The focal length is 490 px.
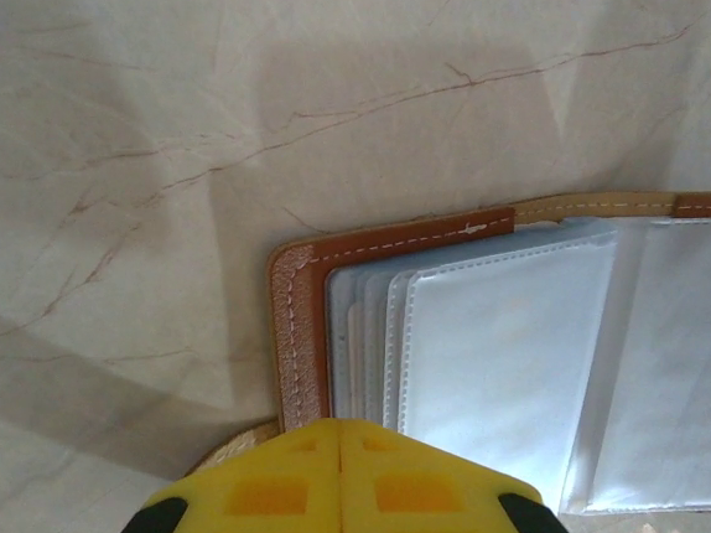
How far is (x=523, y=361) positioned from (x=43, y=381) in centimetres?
9.7

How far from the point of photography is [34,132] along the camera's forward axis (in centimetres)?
7.0

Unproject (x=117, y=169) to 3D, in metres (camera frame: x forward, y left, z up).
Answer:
(0.077, 0.039, 0.016)

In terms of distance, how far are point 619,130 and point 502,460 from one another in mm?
86

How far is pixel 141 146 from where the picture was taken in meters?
0.08

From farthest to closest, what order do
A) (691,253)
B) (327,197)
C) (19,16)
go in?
(691,253) > (327,197) > (19,16)

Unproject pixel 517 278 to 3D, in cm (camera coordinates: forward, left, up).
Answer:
(10.2, -3.3, -0.2)

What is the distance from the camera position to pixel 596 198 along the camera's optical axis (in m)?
0.12

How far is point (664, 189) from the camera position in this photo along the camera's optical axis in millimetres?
136

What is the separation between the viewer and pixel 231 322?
95 mm

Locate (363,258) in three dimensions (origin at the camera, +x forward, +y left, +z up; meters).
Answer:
(0.097, -0.002, 0.002)

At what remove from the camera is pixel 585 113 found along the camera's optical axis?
4.48 inches

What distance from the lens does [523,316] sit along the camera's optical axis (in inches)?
4.17

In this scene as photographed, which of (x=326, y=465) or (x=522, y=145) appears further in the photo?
(x=522, y=145)

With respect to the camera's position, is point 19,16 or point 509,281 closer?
point 19,16

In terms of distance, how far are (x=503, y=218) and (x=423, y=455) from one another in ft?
0.19

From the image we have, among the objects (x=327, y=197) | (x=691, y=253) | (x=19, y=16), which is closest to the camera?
(x=19, y=16)

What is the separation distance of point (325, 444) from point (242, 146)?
2.05 inches

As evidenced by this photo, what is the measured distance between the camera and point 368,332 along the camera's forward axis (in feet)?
0.32

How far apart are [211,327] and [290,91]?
47mm

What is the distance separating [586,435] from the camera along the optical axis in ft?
0.46

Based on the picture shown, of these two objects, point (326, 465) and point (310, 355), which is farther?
point (310, 355)

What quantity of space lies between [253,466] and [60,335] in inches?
1.65
